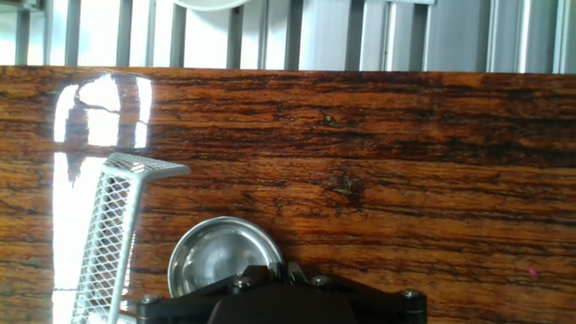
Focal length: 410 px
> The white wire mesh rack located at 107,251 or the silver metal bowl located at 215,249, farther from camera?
The silver metal bowl.
